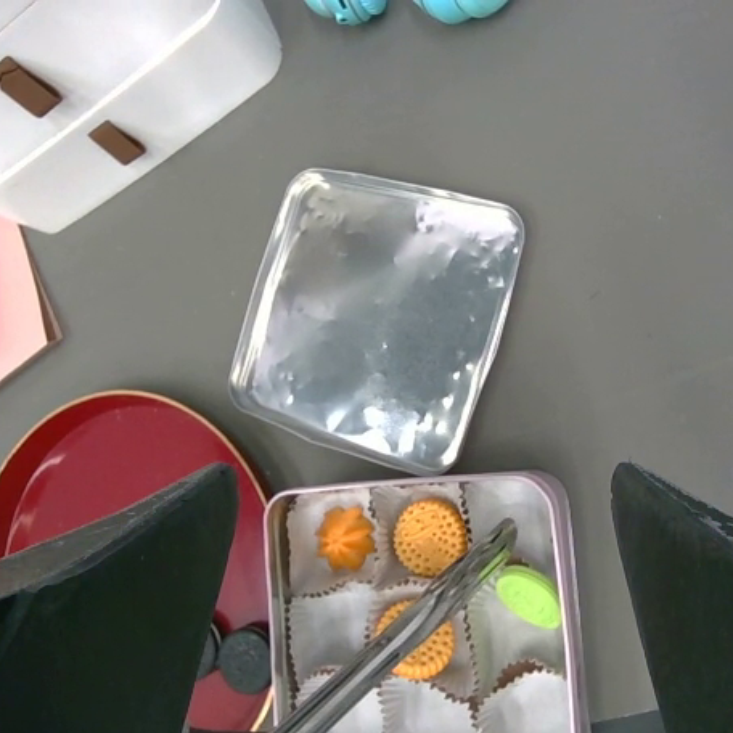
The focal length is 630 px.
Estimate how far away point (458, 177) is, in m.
0.433
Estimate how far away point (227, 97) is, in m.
0.486
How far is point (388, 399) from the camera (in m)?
0.433
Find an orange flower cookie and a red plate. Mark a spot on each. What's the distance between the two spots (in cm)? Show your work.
Orange flower cookie: pixel (344, 537), depth ≈ 41.7 cm
Red plate: pixel (140, 441), depth ≈ 49.5 cm
Gap across the image ≈ 18.3 cm
Depth gap = 49.5 - 41.7 = 7.8 cm
Total distance = √(gap across the image² + depth gap²) = √(18.3² + 7.8²) = 19.9 cm
